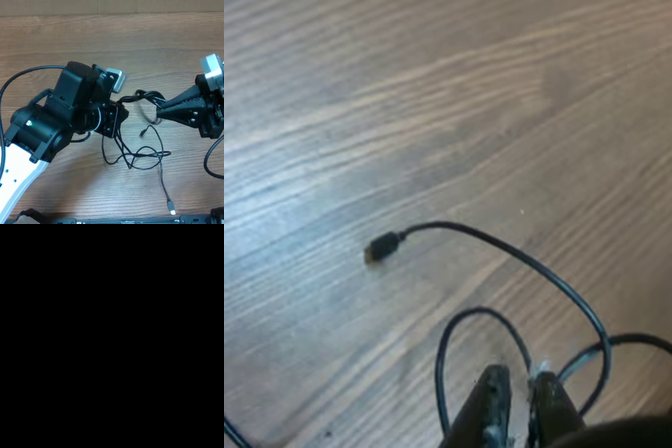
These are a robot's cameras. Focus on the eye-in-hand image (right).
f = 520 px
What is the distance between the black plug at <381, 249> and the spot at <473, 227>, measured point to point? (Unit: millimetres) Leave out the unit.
75
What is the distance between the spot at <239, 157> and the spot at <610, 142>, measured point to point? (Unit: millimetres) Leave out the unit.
312
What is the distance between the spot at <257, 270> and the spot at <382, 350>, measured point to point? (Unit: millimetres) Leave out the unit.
98
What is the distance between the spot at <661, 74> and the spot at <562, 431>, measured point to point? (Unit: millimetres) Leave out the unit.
524
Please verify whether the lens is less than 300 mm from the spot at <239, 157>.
No
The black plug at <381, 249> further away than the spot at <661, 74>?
No
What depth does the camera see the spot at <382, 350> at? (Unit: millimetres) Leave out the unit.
376
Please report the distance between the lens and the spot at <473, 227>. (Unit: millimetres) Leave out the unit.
414
